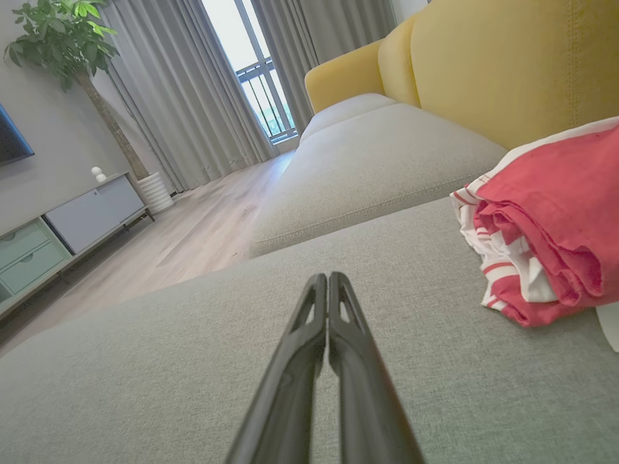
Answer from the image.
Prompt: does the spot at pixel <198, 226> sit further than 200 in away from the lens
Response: No

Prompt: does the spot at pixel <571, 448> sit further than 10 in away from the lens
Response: No

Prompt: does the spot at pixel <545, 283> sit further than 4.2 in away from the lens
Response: Yes

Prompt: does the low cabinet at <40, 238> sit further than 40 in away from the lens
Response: Yes

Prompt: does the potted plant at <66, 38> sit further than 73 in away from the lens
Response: Yes

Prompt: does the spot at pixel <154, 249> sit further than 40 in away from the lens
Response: Yes

